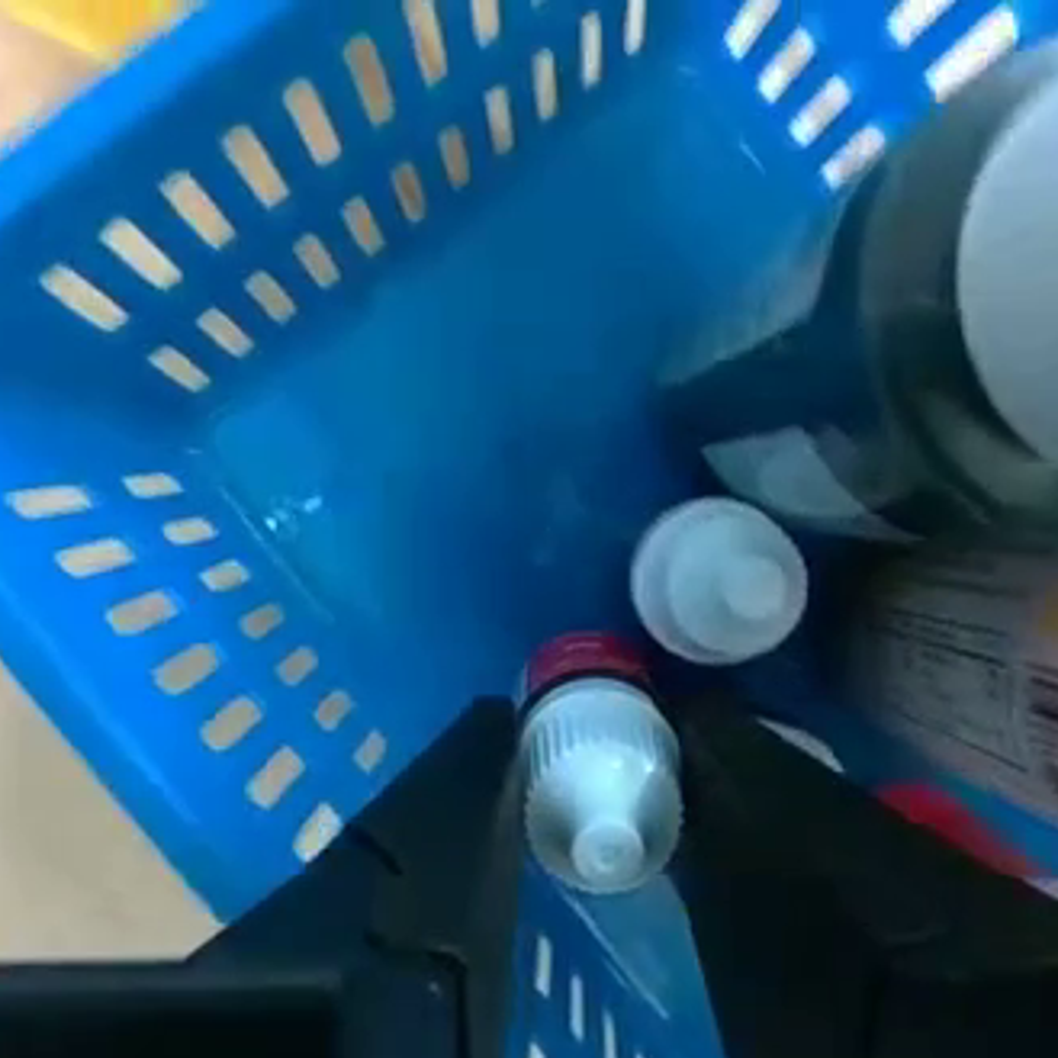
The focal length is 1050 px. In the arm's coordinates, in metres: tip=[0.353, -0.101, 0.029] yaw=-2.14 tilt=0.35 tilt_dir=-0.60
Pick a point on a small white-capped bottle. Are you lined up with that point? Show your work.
Small white-capped bottle: at (602, 783)
Where the gripper would land: (617, 754)
Gap right in the image ≈ -0.003 m
Gap up in the image ≈ 0.001 m
Image right, in the arm's axes = (cos(yaw), sin(yaw)) = (cos(-2.14), sin(-2.14)) = (-0.539, -0.842)
Image up, in the arm's axes = (-sin(yaw), cos(yaw)) = (0.842, -0.539)
Move = gap right · image right + gap up · image up = -0.003 · (-0.539, -0.842) + 0.001 · (0.842, -0.539) = (0.002, 0.002) m
New position = tip + move = (0.353, -0.101) + (0.002, 0.002) = (0.355, -0.099) m
Length of the move = √(0.002² + 0.002²) = 0.003 m
Lined up (within 0.02 m)? 0.003 < 0.02, so yes
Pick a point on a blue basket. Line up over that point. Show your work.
Blue basket: at (139, 512)
Where the gripper would land: (617, 754)
Gap right in the image ≈ -0.053 m
Gap up in the image ≈ 0.025 m
Image right, in the arm's axes = (cos(yaw), sin(yaw)) = (cos(-2.14), sin(-2.14)) = (-0.539, -0.842)
Image up, in the arm's axes = (-sin(yaw), cos(yaw)) = (0.842, -0.539)
Move = gap right · image right + gap up · image up = -0.053 · (-0.539, -0.842) + 0.025 · (0.842, -0.539) = (0.050, 0.031) m
New position = tip + move = (0.353, -0.101) + (0.050, 0.031) = (0.403, -0.070) m
Length of the move = √(0.050² + 0.031²) = 0.059 m
Lined up before the move (within 0.02 m)? 0.059 ≥ 0.02, so no
